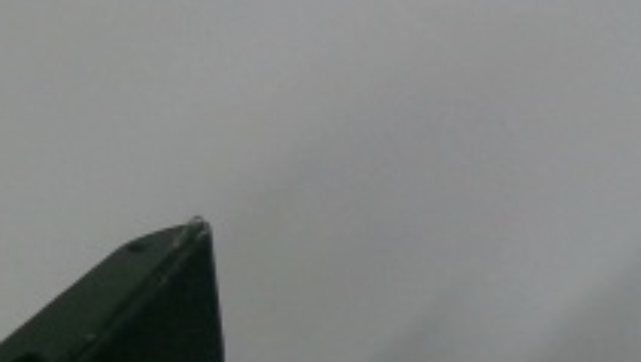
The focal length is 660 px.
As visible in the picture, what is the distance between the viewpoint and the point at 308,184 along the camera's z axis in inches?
6.32

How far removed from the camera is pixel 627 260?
0.414 feet

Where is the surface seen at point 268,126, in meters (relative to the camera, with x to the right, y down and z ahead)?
(-0.012, -0.014, 0.174)

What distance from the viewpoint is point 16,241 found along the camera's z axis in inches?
7.03

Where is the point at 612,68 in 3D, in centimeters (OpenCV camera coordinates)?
(7.0, -2.7, 15.1)

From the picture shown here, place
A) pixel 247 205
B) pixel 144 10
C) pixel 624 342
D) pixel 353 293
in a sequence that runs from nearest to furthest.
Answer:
pixel 624 342 → pixel 353 293 → pixel 247 205 → pixel 144 10

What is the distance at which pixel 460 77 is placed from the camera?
0.16 m

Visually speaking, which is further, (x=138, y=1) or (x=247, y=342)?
(x=138, y=1)

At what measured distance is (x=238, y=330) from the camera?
146 mm

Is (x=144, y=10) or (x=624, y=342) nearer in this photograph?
(x=624, y=342)

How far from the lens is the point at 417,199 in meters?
0.15

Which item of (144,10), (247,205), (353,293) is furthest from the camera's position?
(144,10)

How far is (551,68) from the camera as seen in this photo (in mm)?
156

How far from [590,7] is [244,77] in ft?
0.31

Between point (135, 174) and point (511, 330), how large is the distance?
0.340ft

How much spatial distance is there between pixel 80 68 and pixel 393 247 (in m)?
0.11

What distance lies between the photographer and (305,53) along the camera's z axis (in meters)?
0.18

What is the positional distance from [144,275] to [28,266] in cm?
10.3

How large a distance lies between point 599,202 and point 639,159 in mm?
14

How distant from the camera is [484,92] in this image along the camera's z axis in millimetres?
159

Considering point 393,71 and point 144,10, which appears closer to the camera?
point 393,71

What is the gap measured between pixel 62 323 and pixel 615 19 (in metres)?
0.14

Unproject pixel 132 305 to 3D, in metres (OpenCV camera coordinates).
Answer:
(-0.020, 0.014, 0.077)
